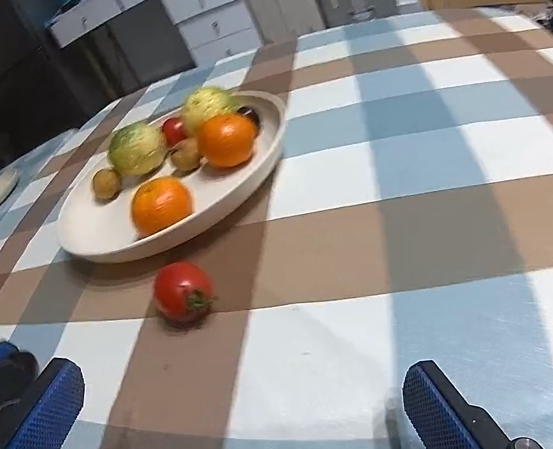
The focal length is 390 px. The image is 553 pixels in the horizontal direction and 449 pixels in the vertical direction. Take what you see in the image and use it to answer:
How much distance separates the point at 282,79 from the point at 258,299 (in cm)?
29.5

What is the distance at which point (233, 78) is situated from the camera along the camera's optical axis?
47.1 cm

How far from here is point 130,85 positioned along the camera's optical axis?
7.388 feet

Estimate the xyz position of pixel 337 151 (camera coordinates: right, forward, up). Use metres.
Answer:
(0.042, 0.263, 0.050)

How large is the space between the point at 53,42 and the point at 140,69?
63.6 centimetres

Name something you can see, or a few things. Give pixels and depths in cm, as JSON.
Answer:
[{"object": "checked cloth", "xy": [448, 173], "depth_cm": 21.0}]

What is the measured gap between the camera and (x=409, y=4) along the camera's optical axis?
192.6 centimetres

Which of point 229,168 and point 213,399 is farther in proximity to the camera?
point 229,168

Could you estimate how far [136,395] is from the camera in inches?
6.52

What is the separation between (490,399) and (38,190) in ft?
1.722

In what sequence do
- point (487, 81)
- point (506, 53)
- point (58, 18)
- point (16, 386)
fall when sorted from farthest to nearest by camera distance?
1. point (58, 18)
2. point (506, 53)
3. point (487, 81)
4. point (16, 386)

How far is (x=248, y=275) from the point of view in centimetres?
20.3

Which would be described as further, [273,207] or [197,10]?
[197,10]

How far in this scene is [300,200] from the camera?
0.236 m

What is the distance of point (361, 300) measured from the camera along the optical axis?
0.168 meters

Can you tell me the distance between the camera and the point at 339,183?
0.236 meters

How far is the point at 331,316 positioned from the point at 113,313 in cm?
13.2

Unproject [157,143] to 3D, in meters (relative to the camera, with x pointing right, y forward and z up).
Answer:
(-0.098, 0.312, 0.069)
